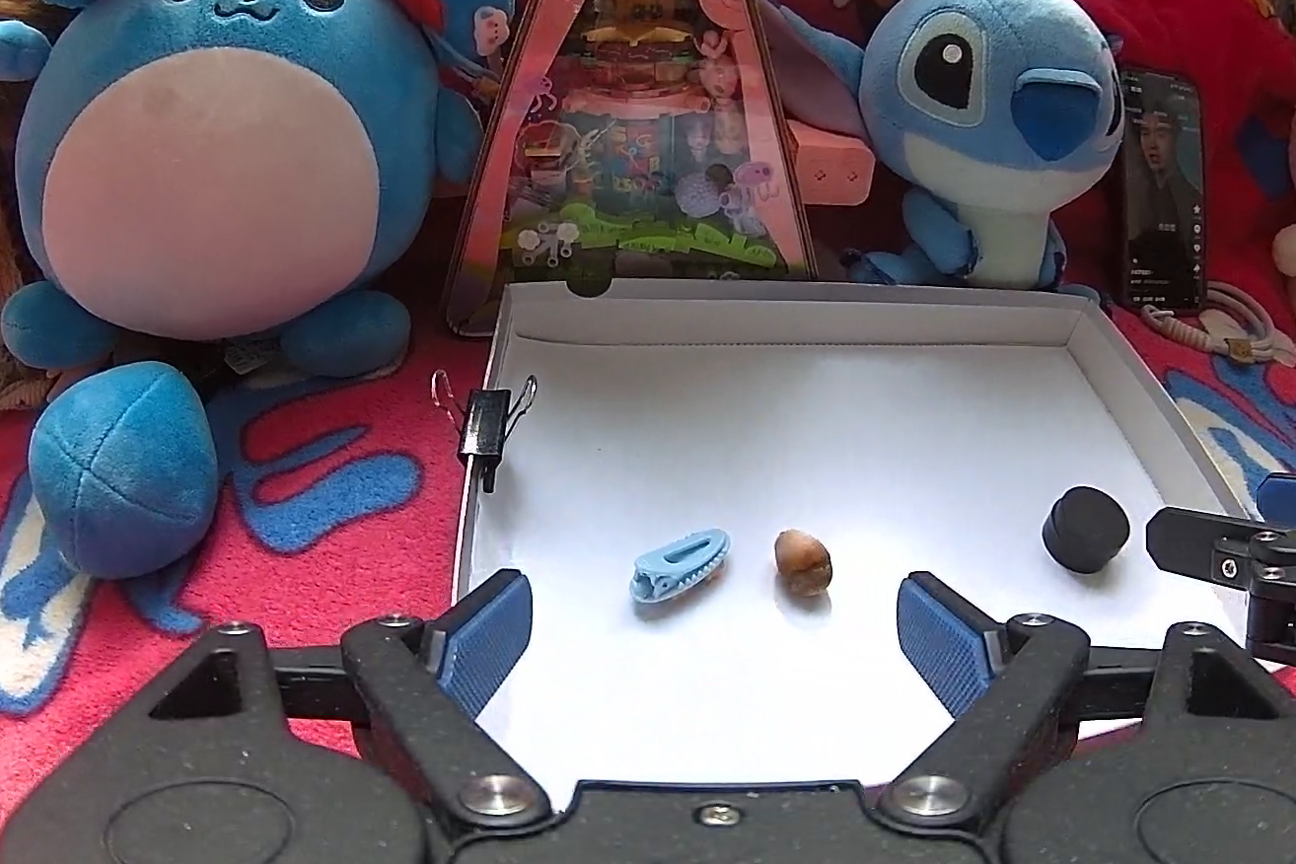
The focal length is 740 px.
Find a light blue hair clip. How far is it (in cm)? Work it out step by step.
Pixel: (665, 572)
Endpoints: (630, 587), (729, 546)
Apparent size = √((729 - 630)² + (587 - 546)²) = 107 px
Physical size ≈ 3.6 cm
Distance = focal length · physical size / apparent size = 740 · 3.6 / 107 = 24.9 cm
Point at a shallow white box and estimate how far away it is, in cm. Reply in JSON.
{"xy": [917, 429], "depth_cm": 31.5}
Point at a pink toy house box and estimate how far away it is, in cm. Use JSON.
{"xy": [637, 149], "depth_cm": 30.3}
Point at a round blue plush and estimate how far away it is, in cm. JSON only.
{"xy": [122, 461], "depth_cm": 18.5}
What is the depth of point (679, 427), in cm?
30.0
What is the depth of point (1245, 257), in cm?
44.9
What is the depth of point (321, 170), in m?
0.24
